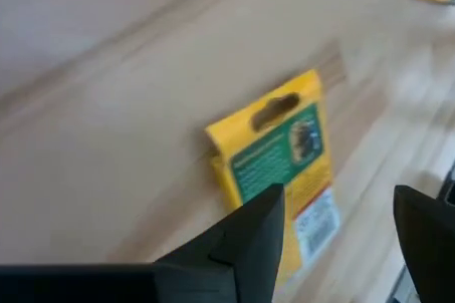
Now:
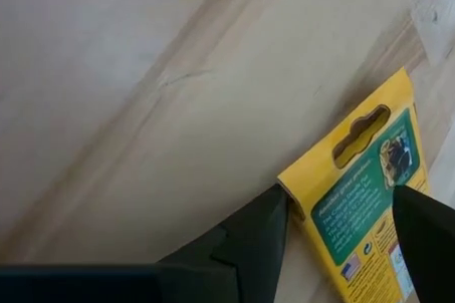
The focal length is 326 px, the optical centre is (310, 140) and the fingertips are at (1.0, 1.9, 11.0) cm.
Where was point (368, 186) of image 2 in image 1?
[278, 155]
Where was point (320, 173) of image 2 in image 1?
[239, 133]
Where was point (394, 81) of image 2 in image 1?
[307, 77]
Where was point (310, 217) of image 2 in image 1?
[227, 166]
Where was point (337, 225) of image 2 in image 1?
[250, 180]
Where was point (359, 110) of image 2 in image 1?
[276, 92]
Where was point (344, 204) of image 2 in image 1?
[257, 164]
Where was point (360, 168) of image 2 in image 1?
[273, 138]
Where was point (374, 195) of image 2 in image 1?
[283, 164]
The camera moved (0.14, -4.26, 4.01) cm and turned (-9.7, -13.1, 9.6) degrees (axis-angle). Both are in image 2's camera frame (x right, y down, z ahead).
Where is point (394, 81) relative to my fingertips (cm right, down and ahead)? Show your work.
Match in image 1: (307, 77)
Lens distortion: small
With the camera's turn undone = (307, 77) rotated by (9.7, 13.1, -9.6) degrees = (368, 10)
Parallax in y = 10 - 81 = -71 px
Pixels from centre = 10 - 140 = -130 px
Depth = (focal length × move down - pixels from centre × move ahead) / parallax = (326 × (-4.26) - (-130) × 4.01) / (-71) = (-1388.76 - (-521.3)) / (-71) = -867.46 / (-71) = 12.2 cm
Right of the camera = (x - centre x) × depth / focal length = (394 - 310) × 12.2 / 326 = 3.1 cm
Down from the camera = (y - centre y) × depth / focal length = (81 - 140) × 12.2 / 326 = -2.2 cm
Offset = (right, down, depth) - fingertips = (3.1, -2.2, 12.2) - (1.0, 1.9, 11.0) = (2.1, -4.1, 1.2) cm
Would closing now pinch that exact spot? no
